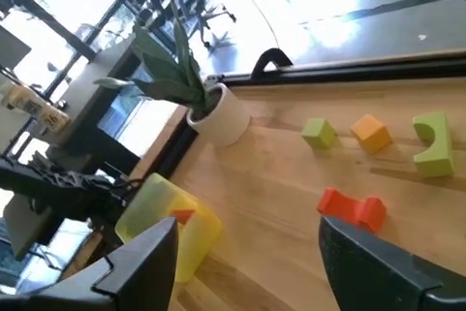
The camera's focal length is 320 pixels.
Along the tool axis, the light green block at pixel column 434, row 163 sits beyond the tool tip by 190 millimetres.
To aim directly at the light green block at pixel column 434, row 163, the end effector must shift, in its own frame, down.
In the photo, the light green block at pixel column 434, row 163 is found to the right of the gripper.
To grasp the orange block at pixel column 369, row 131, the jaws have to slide right.
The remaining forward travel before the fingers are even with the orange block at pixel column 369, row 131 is 263 millimetres.
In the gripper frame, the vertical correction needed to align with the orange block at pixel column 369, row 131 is 24 millimetres down.
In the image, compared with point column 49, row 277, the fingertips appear higher.
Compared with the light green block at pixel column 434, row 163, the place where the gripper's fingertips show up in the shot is lower.
